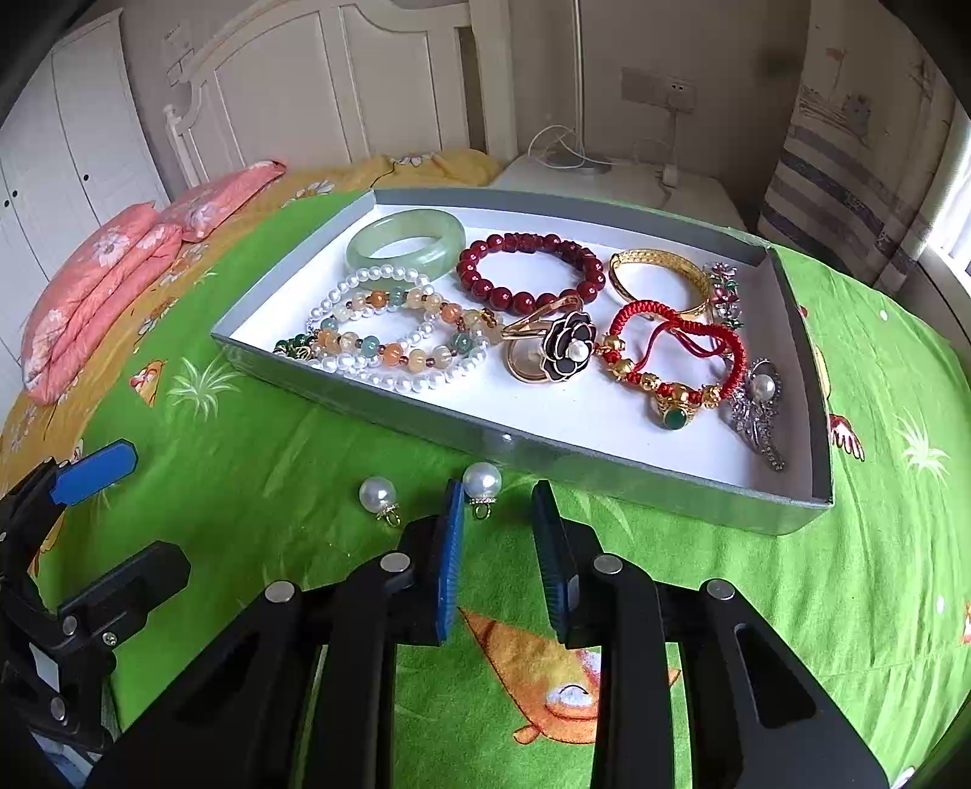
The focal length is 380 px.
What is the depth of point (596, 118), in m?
0.689
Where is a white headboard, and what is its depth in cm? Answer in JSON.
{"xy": [304, 105], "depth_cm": 78.7}
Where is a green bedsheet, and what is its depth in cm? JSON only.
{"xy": [247, 475], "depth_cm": 14.6}
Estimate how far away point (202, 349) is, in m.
0.207
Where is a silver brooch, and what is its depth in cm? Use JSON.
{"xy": [757, 398], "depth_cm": 13.3}
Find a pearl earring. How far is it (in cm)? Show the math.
Position in the image: (480, 480)
Endpoints: (475, 462), (490, 507)
Apparent size = √((490 − 475)² + (507 − 462)²) = 47 px
True size ≈ 1.7 cm
Distance = focal length × true size ÷ apparent size = 380 × 1.7 ÷ 47 = 13.7 cm
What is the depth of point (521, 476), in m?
0.137
